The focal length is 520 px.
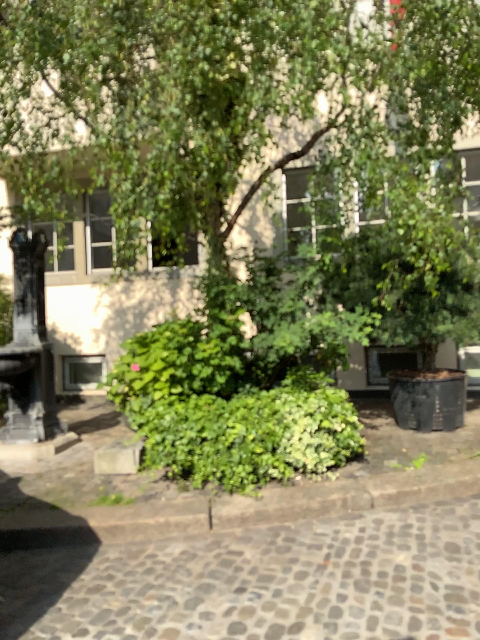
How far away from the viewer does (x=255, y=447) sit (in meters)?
3.68

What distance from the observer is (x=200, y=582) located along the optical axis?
269 centimetres

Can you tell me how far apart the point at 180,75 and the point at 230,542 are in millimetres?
2780

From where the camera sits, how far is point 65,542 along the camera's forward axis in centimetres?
332

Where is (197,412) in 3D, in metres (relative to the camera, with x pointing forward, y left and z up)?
(3.88, 0.32, -0.70)

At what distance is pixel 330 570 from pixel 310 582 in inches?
6.4

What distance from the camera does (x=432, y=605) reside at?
92.5 inches

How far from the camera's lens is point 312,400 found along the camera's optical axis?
153 inches

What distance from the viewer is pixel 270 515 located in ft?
11.4

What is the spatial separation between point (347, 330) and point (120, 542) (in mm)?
2412

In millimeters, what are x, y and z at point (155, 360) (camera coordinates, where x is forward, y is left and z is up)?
(4211, 691, -337)

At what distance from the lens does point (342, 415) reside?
13.3 feet

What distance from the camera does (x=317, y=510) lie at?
11.5 feet

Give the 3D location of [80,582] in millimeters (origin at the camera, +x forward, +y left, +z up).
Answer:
(2766, 850, -1396)

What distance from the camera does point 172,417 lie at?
3.87m

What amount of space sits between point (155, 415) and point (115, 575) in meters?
1.30
